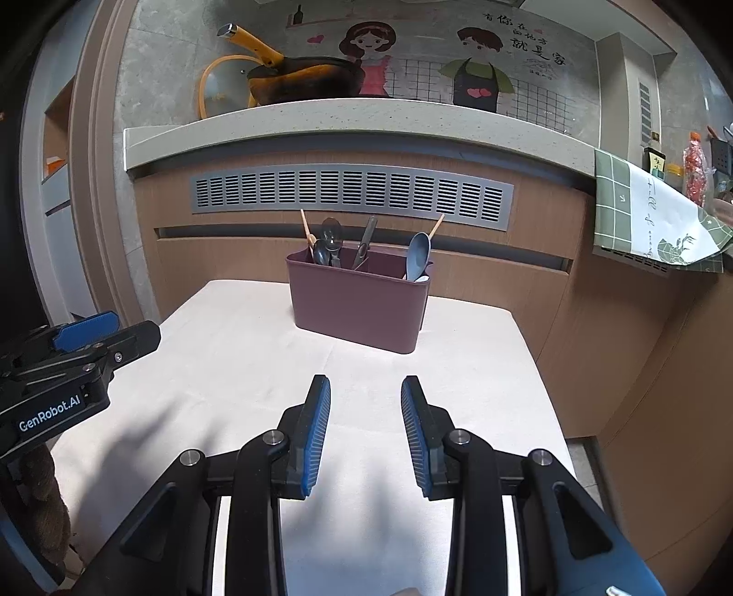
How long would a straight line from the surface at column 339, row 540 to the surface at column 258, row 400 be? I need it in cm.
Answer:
Close to 17.3 centimeters.
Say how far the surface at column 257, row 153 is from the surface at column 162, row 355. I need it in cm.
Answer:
roughly 35.9 centimeters
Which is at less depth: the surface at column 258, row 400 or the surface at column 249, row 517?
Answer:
That would be the surface at column 249, row 517.
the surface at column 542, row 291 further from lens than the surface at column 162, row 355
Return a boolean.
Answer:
True
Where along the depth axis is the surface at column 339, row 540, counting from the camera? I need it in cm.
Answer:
Depth: 16.2 centimeters.
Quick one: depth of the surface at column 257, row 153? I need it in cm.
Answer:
Around 40.4 centimeters.
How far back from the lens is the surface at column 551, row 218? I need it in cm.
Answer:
Looks like 38.4 centimeters.
